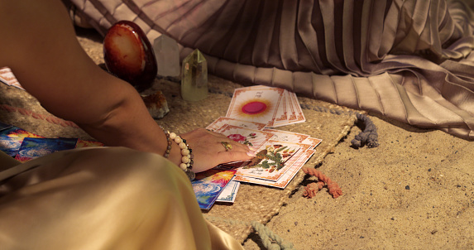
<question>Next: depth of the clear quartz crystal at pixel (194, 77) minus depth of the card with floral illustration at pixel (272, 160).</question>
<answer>The gap is 14.6 cm.</answer>
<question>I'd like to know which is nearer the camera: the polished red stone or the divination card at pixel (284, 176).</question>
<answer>I'd say the divination card.</answer>
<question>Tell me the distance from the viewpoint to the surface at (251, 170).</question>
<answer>Maybe 90.0 cm.</answer>
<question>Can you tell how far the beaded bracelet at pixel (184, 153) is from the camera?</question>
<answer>The depth is 82.2 cm.</answer>
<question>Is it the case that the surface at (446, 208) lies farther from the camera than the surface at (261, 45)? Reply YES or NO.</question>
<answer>NO</answer>
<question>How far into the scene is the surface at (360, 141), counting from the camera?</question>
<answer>Somewhere near 96.1 cm.</answer>
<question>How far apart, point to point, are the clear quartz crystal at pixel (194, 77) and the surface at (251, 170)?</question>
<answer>About 24.0 cm apart.</answer>
